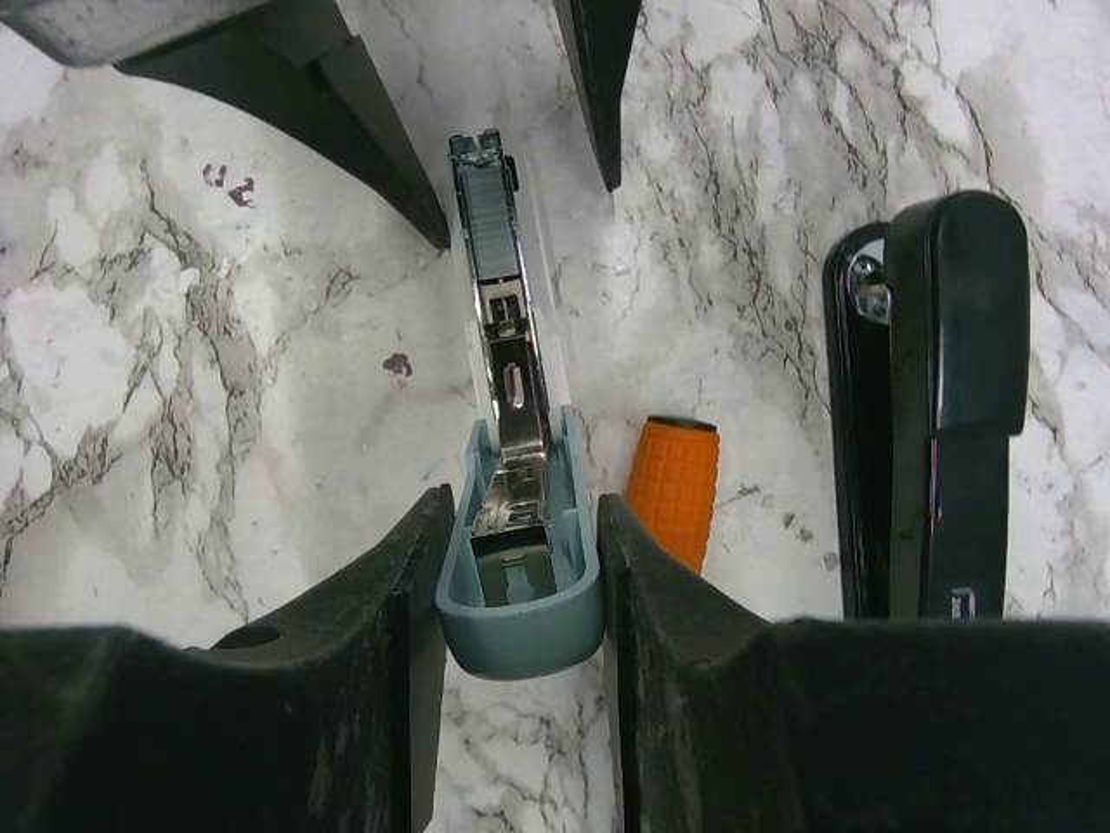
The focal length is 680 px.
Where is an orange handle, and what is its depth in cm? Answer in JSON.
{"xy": [672, 485], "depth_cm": 19.6}
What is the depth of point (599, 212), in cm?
22.7
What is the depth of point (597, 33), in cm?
15.6
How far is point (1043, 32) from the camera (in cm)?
23.1
